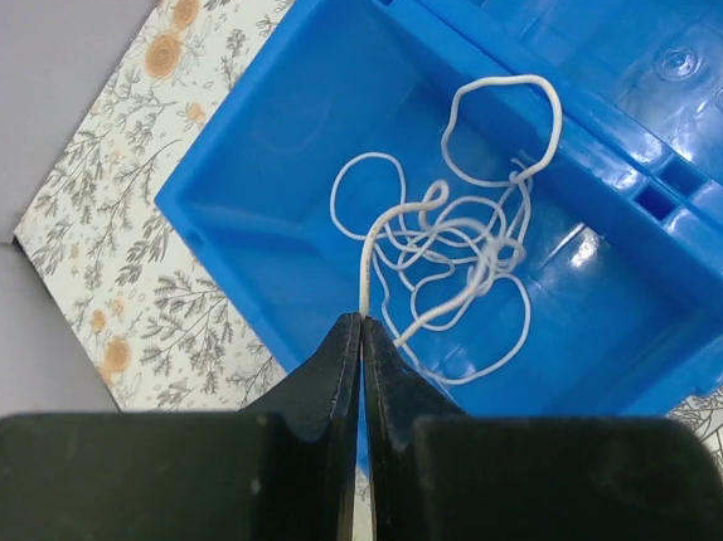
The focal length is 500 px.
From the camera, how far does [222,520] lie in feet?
0.10

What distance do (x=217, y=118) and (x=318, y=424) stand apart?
0.20 m

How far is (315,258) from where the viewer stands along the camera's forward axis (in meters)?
0.32

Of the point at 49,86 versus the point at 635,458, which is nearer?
the point at 635,458

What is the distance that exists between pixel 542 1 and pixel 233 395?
32.9 centimetres

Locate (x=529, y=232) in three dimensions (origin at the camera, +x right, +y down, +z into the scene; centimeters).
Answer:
(9.5, -2.2, 27.8)

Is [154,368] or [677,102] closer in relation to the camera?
[677,102]

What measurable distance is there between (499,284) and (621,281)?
0.209ft

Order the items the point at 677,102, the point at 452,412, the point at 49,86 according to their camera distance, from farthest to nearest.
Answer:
the point at 49,86 > the point at 677,102 > the point at 452,412

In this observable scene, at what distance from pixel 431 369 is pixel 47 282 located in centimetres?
38.0

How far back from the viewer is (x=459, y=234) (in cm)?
28.9

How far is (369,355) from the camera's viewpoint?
0.359 ft

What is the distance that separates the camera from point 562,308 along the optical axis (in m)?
0.27

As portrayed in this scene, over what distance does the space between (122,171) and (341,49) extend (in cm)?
26.9

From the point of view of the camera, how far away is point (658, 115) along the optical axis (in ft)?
0.83

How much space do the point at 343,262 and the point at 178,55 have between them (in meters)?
0.23

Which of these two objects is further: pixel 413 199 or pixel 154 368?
pixel 154 368

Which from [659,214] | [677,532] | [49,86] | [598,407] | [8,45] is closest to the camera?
[677,532]

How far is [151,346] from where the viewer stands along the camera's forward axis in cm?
40.2

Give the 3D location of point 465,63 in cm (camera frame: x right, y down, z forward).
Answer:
(4.0, -7.9, 18.7)

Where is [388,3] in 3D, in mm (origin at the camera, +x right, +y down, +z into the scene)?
(11, -111, 204)

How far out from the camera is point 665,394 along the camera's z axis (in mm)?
201

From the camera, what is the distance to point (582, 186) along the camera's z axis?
0.625ft
